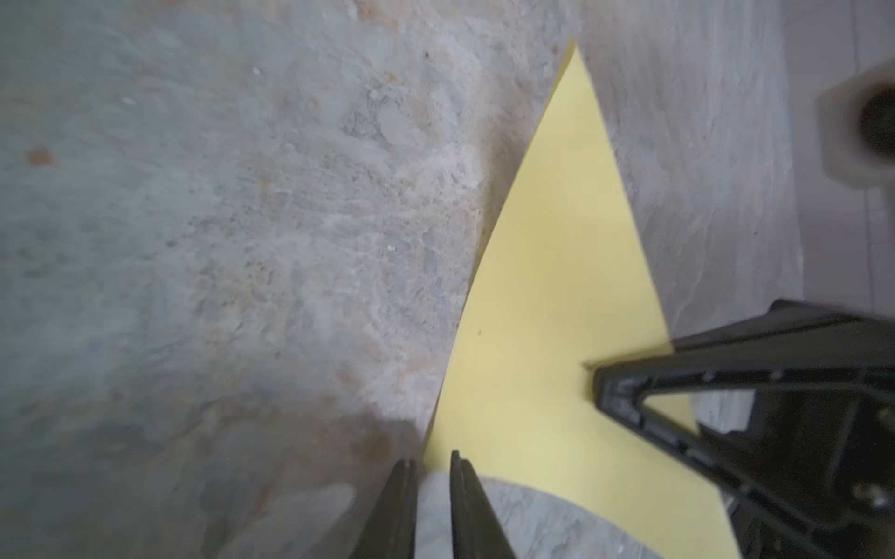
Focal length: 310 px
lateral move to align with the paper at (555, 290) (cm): 4.6 to the right
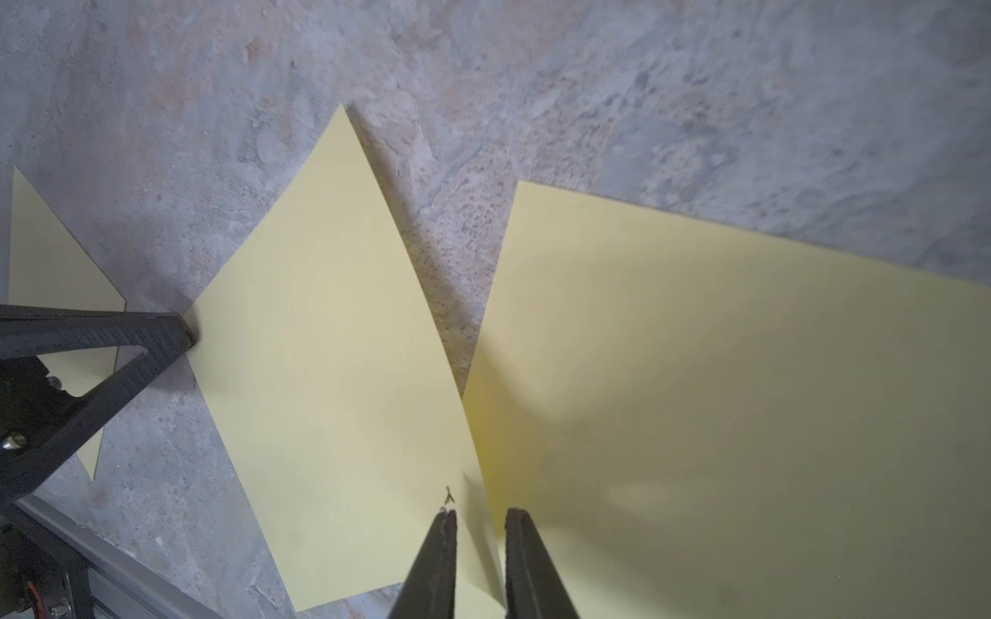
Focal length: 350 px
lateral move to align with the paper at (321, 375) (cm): 6.4 to the left
